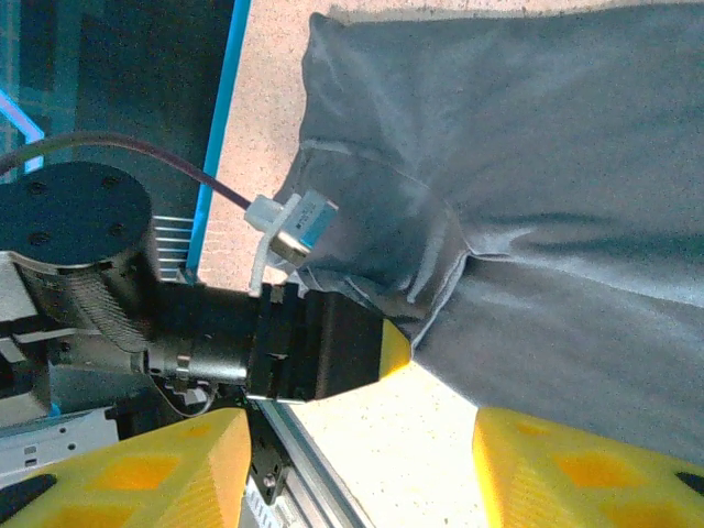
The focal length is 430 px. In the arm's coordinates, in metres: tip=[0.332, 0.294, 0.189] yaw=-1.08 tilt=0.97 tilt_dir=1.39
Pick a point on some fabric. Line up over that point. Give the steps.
Fabric: pixel (509, 164)
Where the gripper would land: (634, 354)
Error right in the image ≈ -0.059 m
Error up in the image ≈ 0.110 m
Image right, in the arm's axes = (cos(yaw), sin(yaw)) = (cos(-1.08), sin(-1.08)) = (0.471, -0.882)
Image up, in the arm's axes = (-sin(yaw), cos(yaw)) = (0.882, 0.471)
Move = error right × image right + error up × image up = -0.059 × (0.471, -0.882) + 0.110 × (0.882, 0.471) = (0.069, 0.104) m
New position = tip + move = (0.332, 0.294) + (0.069, 0.104) = (0.401, 0.398) m
Distance to move = √(0.069² + 0.104²) = 0.125 m
Lined up before the move (within 0.02 m)? 0.125 ≥ 0.02, so no
